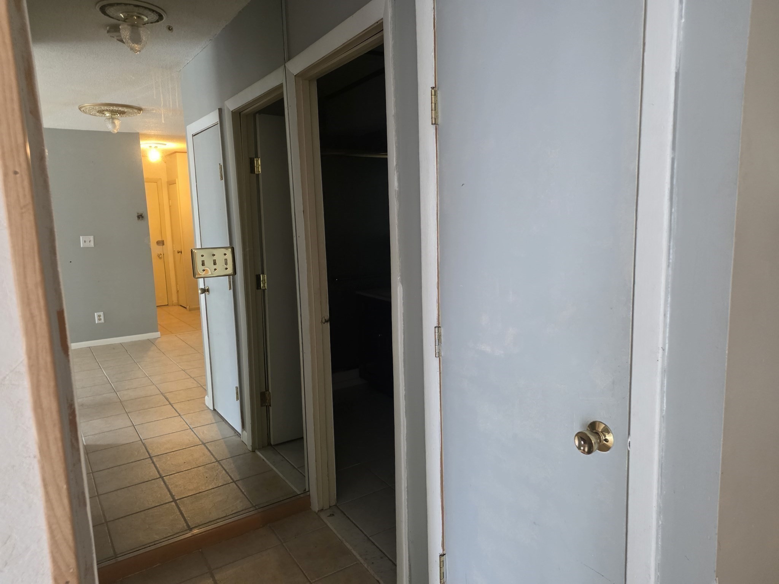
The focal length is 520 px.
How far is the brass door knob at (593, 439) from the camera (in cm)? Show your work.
Edge pixels: (574, 437), (613, 437)
True size ~ 8.5 cm
Size in pixels = 613 - 574 = 39 px
Distance from the camera = focal length * true size / size in pixels = 520 * 8.5 / 39 = 113.3 cm
